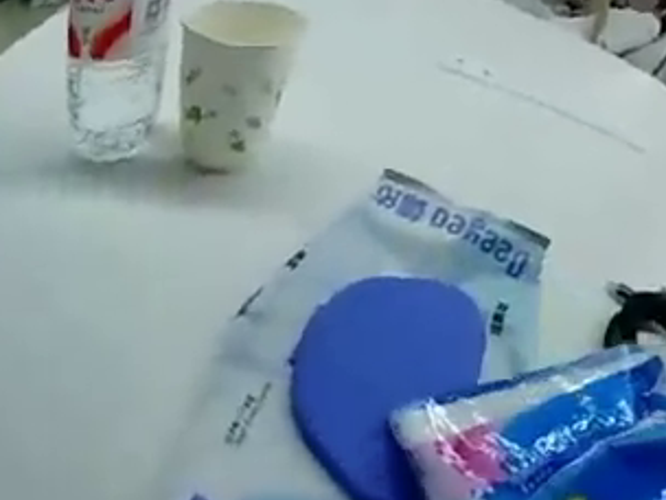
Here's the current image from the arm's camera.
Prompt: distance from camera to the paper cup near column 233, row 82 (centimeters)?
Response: The paper cup near column 233, row 82 sits about 21.5 cm away.

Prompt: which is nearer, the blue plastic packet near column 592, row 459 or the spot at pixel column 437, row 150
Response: Should be the blue plastic packet near column 592, row 459.

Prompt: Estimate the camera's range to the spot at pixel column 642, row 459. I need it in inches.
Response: Approximately 5.1 in.

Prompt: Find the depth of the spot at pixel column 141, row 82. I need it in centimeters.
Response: 23.0 cm from the camera.

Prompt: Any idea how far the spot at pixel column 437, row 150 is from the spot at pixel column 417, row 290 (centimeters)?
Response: I'd say 15.4 cm.

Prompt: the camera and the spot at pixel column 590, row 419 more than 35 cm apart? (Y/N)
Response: N.

